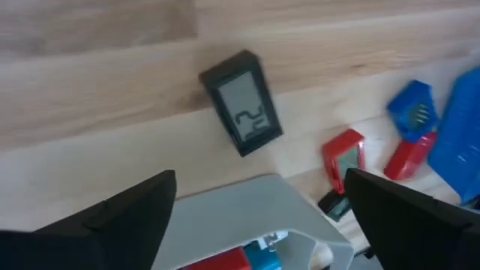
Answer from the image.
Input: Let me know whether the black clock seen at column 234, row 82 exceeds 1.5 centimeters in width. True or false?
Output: true
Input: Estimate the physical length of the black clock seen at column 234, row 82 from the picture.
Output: That's around 6.4 centimeters.
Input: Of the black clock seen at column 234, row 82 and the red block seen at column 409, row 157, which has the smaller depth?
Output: It looks like the black clock is nearer.
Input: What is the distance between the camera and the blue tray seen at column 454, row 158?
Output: 27.9 centimeters from the camera.
